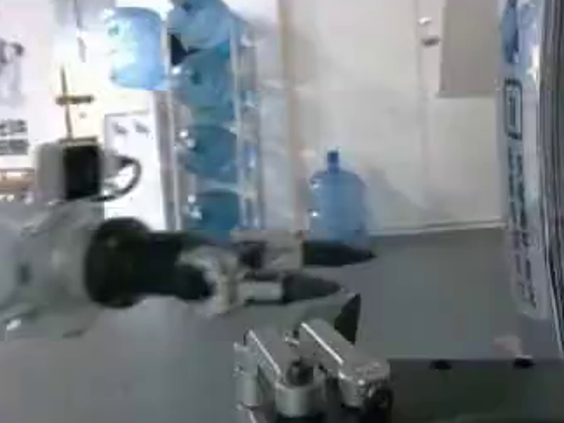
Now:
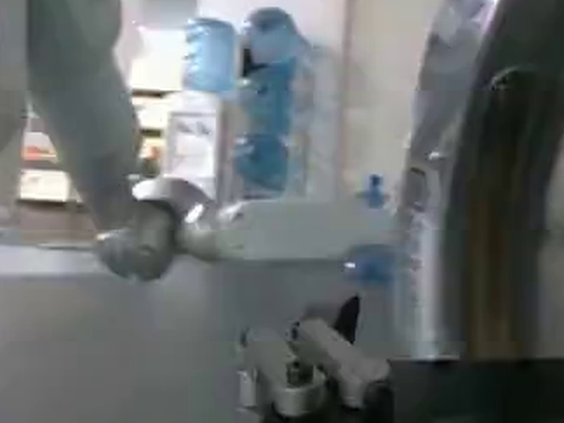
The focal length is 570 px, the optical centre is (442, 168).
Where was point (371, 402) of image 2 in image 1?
on the gripper
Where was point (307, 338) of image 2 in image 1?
on the gripper
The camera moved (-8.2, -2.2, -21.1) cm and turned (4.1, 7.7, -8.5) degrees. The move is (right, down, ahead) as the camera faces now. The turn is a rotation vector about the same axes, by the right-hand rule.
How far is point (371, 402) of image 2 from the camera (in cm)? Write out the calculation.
In image 1: it moves with the camera, so can't triangulate
Depth: about 13.0 cm
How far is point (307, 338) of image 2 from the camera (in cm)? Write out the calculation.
In image 1: it moves with the camera, so can't triangulate
Depth: about 14.6 cm
